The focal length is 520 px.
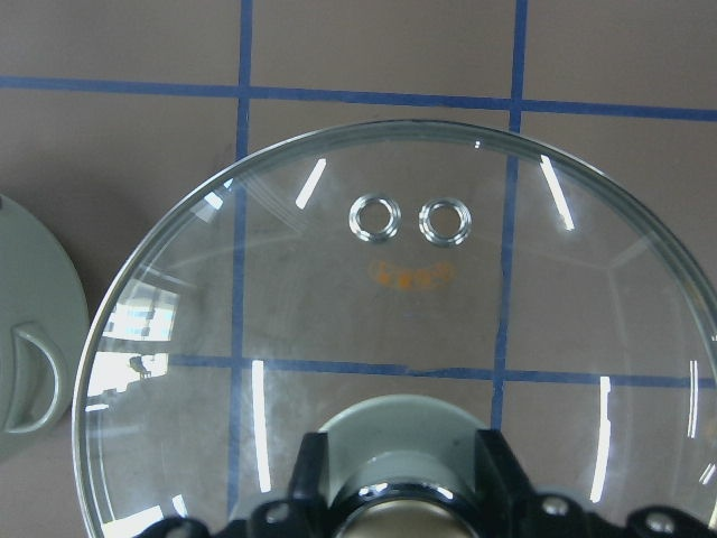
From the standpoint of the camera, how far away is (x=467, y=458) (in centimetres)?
14.8

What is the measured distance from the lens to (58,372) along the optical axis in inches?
15.21

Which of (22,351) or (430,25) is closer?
(22,351)

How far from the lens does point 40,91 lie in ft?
1.467

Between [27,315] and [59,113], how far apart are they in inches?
7.56

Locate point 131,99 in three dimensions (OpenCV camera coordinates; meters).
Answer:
(-0.202, -0.144, 0.447)

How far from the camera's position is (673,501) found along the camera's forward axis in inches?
12.68

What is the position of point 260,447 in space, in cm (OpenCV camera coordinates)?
(-5.2, 9.0, 25.6)

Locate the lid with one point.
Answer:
(392,315)

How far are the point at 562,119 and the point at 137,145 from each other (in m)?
0.370

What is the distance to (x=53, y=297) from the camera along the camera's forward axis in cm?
39.2

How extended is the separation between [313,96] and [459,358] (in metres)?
0.258

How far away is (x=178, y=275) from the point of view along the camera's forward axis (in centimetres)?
20.9

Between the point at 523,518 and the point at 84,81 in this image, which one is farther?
the point at 84,81

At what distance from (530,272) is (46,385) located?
38.5 centimetres

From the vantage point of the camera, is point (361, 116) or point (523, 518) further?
point (361, 116)

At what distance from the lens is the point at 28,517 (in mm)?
477

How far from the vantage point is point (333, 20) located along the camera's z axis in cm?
44.1
